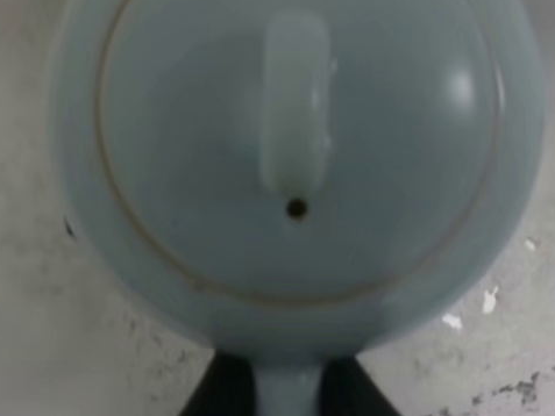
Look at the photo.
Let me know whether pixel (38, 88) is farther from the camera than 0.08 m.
Yes
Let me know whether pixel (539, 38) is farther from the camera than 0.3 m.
No
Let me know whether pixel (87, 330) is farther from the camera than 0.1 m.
Yes
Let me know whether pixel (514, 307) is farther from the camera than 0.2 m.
No
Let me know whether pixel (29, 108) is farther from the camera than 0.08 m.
Yes
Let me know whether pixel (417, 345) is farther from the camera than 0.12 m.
Yes
